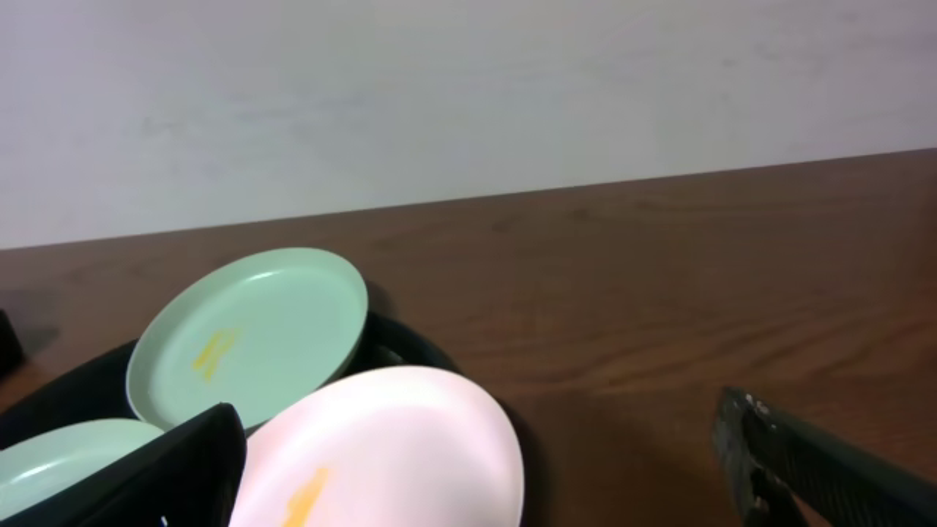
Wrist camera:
Relative to my fingers, the white plate at (396, 454) is on my left.
The gripper's remaining advance to be level with the white plate at (396, 454) is 130 millimetres.
The gripper-frame vertical offset from the gripper line to the white plate at (396, 454) comes out to 143 millimetres down.
